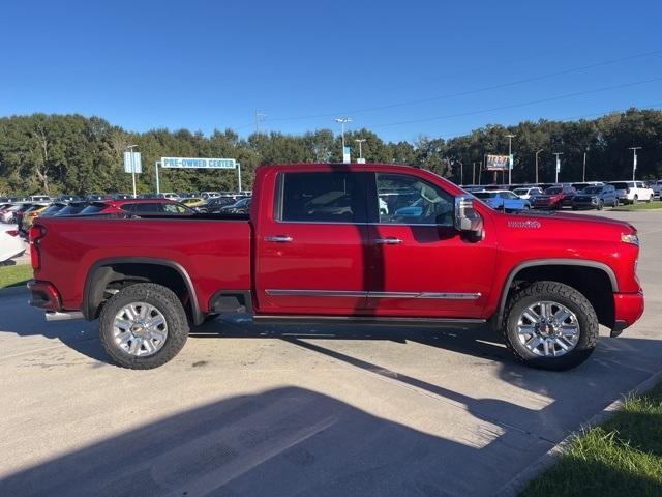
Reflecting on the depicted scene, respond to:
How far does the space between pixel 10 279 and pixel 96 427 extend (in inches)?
321

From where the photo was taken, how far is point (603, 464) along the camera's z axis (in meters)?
3.04

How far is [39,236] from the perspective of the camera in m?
5.12

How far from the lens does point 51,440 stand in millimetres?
3691

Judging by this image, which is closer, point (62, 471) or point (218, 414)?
point (62, 471)

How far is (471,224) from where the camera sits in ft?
14.9

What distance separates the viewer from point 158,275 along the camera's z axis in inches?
213

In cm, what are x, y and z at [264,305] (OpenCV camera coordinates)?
(-64, 55, 506)

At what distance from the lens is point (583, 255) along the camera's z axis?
4.71 m

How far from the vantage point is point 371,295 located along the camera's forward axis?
4891 mm

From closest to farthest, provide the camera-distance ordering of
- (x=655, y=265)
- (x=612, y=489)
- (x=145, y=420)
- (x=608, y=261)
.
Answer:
(x=612, y=489) → (x=145, y=420) → (x=608, y=261) → (x=655, y=265)

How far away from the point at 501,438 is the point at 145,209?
1613cm

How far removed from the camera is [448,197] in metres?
4.86

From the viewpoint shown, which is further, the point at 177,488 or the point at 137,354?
the point at 137,354

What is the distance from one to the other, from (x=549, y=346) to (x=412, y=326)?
1289 mm

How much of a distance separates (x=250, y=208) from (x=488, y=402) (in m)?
2.73

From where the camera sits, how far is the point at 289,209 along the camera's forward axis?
5.02 m

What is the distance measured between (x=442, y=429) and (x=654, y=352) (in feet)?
9.89

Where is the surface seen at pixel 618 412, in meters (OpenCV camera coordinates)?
(2.04, 1.17, 3.74)

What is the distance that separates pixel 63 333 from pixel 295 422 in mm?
4004

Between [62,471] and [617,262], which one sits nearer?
[62,471]

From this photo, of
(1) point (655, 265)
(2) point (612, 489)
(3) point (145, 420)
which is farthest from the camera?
(1) point (655, 265)

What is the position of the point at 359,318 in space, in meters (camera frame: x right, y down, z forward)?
(0.27, 0.66, 5.00)
